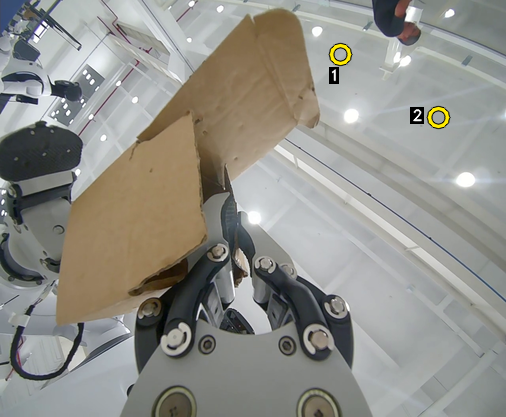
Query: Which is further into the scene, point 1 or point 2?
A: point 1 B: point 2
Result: A
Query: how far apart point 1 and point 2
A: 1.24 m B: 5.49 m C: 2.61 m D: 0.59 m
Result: C
